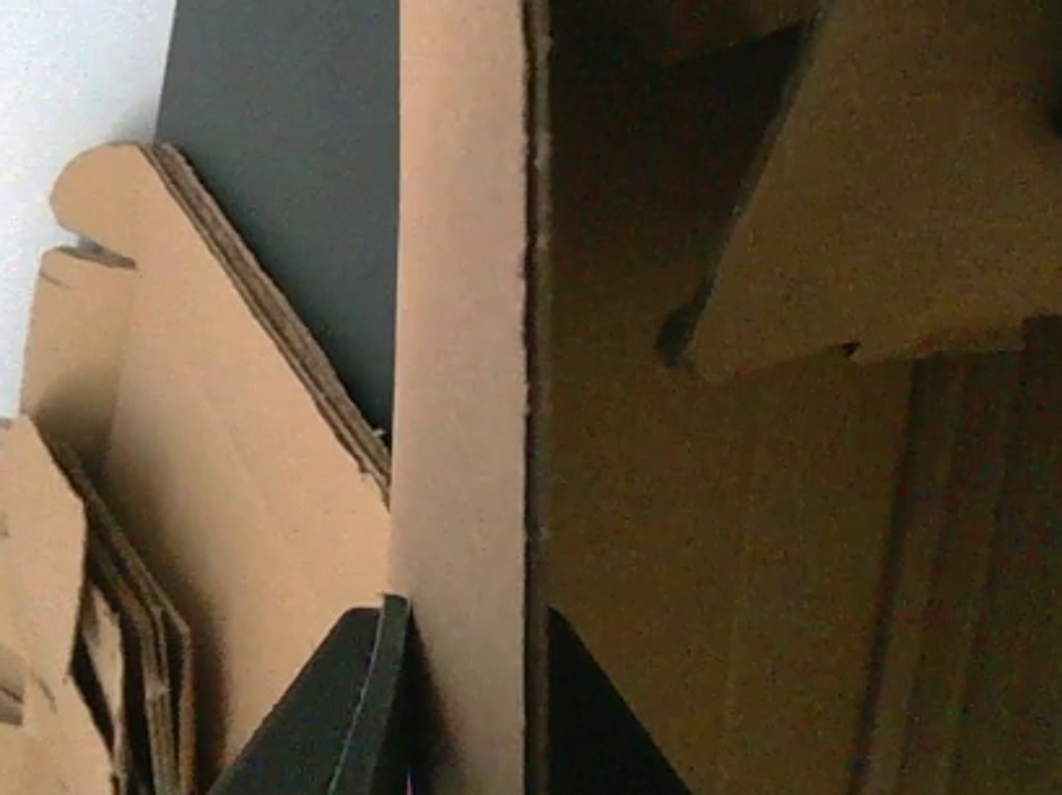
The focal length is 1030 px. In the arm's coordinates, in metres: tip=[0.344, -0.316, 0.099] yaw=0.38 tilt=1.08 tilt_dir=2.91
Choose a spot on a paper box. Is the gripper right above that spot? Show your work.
Paper box: pixel (473, 326)
Spot straight below the gripper: (988, 572)
Offset right in the picture ≈ 0.020 m, after correcting for the viewing angle (in raw pixels, the point is left of the landing spot)
Offset up in the picture ≈ 0.030 m
Picture right, in the arm's axes = (cos(yaw), sin(yaw)) = (cos(0.38), sin(0.38)) = (0.929, 0.371)
Picture up, in the arm's axes = (-sin(yaw), cos(yaw)) = (-0.371, 0.929)
Move = offset right * picture right + offset up * picture up = 0.020 * (0.929, 0.371) + 0.030 * (-0.371, 0.929) = (0.007, 0.035) m
New position = tip + move = (0.344, -0.316) + (0.007, 0.035) = (0.351, -0.281) m
Length of the move = sqrt(0.007^2 + 0.035^2) = 0.036 m
Lined up (within 0.02 m)? 0.036 >= 0.02, so no
